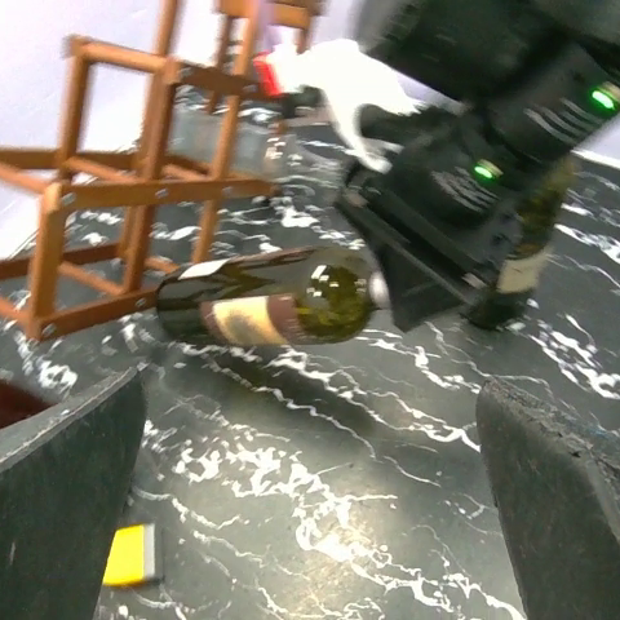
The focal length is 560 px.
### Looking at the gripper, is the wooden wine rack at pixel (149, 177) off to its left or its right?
The answer is left.

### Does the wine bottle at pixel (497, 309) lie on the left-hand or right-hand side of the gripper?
Right, that's it.

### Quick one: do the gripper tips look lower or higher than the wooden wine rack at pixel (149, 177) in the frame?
The gripper tips are lower in the frame.

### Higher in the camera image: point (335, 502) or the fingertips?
The fingertips are higher in the camera image.

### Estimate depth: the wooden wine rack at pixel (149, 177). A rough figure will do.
It's about 489 millimetres away.

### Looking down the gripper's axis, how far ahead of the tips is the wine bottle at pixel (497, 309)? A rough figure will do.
Around 260 millimetres forward.

